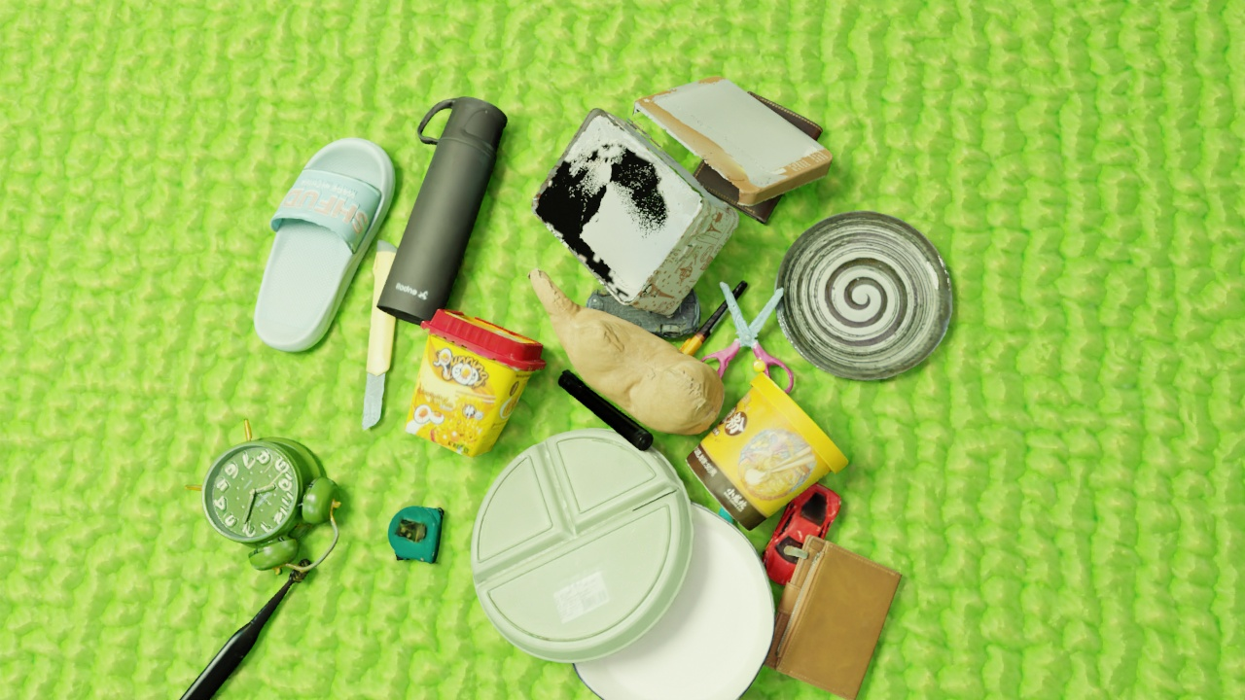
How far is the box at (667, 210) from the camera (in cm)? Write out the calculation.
Edges: (589, 271), (771, 102)
True size ≈ 24.7 cm
Apparent size = √((771 - 589)² + (271 - 102)²) = 248 px
Focal length ≈ 890 px
Distance from the camera = focal length · true size / apparent size = 890 · 24.7 / 248 = 88.6 cm
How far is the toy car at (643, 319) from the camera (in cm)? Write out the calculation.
Edges: (586, 305), (700, 306)
True size ≈ 11.8 cm
Apparent size = √((700 - 586)² + (306 - 305)²) = 114 px
Distance from the camera = focal length · true size / apparent size = 890 · 11.8 / 114 = 92.1 cm
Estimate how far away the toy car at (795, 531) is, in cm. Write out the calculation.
Edges: (825, 486), (772, 581)
True size ≈ 10.7 cm
Apparent size = √((825 - 772)² + (581 - 486)²) = 109 px
Distance from the camera = focal length · true size / apparent size = 890 · 10.7 / 109 = 87.4 cm
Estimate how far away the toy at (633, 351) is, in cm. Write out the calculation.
Edges: (530, 280), (724, 394)
True size ≈ 21.7 cm
Apparent size = √((724 - 530)² + (394 - 280)²) = 225 px
Distance from the camera = focal length · true size / apparent size = 890 · 21.7 / 225 = 85.8 cm
